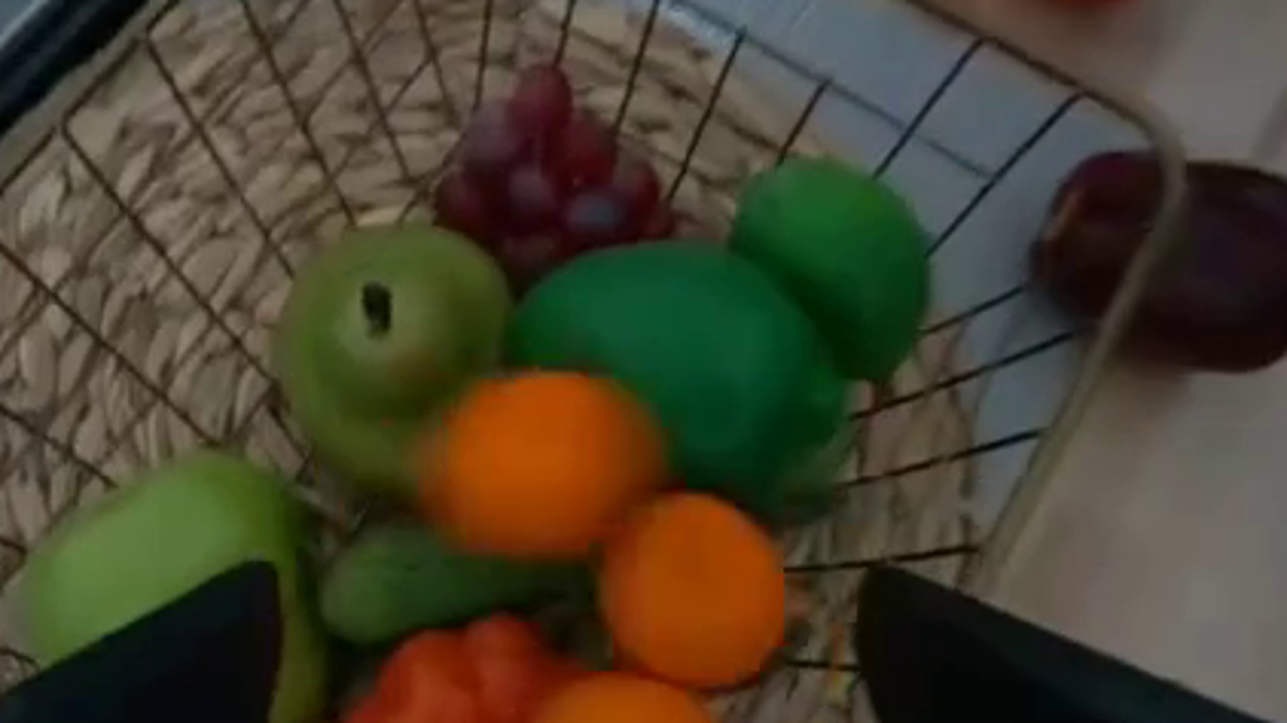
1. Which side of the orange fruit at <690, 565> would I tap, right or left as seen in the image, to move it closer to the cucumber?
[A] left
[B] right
[B]
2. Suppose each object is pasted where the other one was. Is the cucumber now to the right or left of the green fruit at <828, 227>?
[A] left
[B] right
[B]
